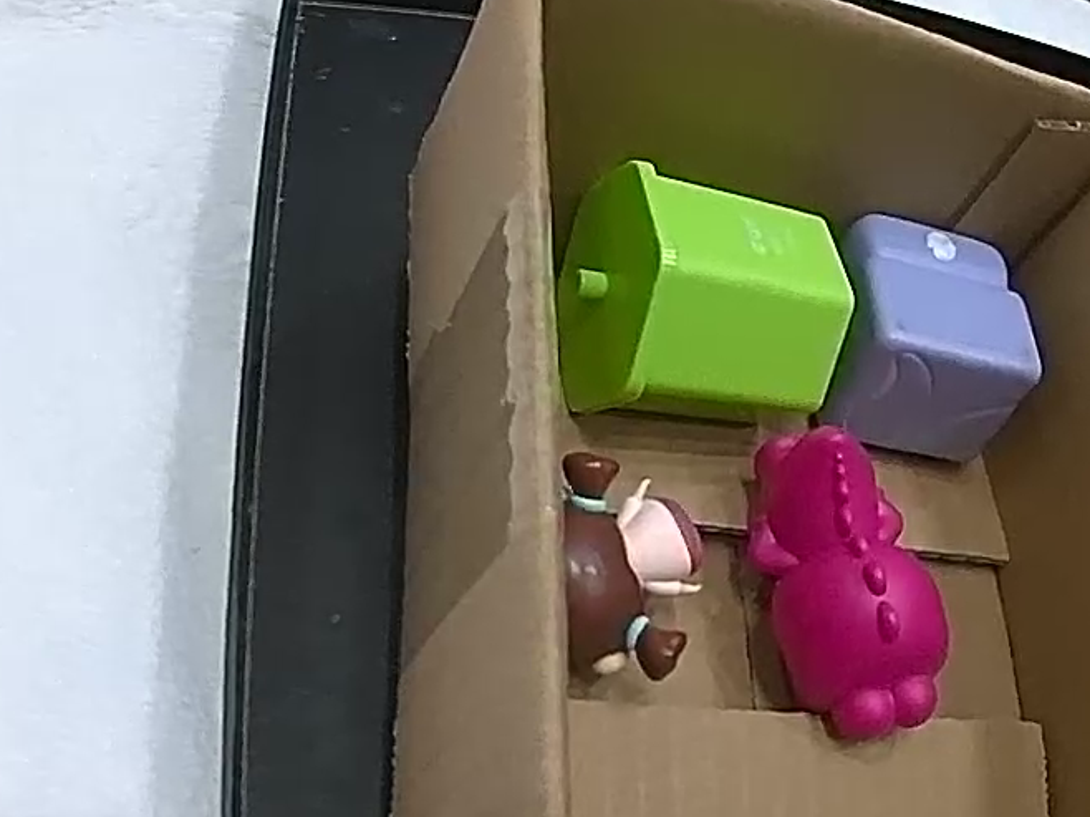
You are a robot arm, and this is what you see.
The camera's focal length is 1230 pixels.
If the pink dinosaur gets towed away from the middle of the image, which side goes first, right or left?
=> right
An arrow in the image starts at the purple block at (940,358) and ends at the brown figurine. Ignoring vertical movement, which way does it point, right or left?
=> left
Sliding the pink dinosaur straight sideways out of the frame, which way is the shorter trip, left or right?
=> right
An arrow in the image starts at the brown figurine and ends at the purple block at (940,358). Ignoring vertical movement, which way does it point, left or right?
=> right
